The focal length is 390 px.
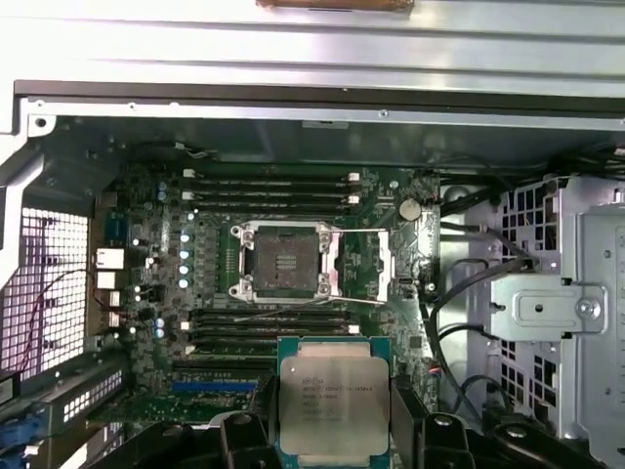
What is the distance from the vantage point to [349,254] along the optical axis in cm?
36.1

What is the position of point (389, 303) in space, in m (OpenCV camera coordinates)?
(0.072, 0.059, 0.361)

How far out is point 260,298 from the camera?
357 mm

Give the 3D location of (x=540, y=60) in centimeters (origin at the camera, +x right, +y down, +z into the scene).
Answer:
(23.0, -18.0, 38.3)

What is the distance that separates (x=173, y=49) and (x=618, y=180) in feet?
1.313

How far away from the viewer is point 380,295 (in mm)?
315

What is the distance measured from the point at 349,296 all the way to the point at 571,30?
34.7cm

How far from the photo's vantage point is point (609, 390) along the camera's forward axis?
0.917 feet

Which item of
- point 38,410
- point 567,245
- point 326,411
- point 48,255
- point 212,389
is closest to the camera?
point 326,411

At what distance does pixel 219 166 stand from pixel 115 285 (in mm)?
138

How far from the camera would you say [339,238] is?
1.169 feet

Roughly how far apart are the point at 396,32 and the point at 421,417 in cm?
37.8

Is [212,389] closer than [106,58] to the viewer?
Yes

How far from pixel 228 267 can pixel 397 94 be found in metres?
0.218

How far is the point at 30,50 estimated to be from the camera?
14.80 inches

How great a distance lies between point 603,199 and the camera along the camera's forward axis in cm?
28.2

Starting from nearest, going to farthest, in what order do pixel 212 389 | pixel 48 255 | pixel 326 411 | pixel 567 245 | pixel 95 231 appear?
1. pixel 326 411
2. pixel 48 255
3. pixel 567 245
4. pixel 95 231
5. pixel 212 389

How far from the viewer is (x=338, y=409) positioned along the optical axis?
152 millimetres

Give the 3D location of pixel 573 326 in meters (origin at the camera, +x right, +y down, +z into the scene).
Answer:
(0.192, 0.064, 0.280)

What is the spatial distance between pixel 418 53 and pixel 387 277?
233 millimetres

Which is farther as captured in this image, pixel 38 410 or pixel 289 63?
pixel 289 63

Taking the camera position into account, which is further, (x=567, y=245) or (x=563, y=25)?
(x=563, y=25)

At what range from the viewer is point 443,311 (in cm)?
37.4
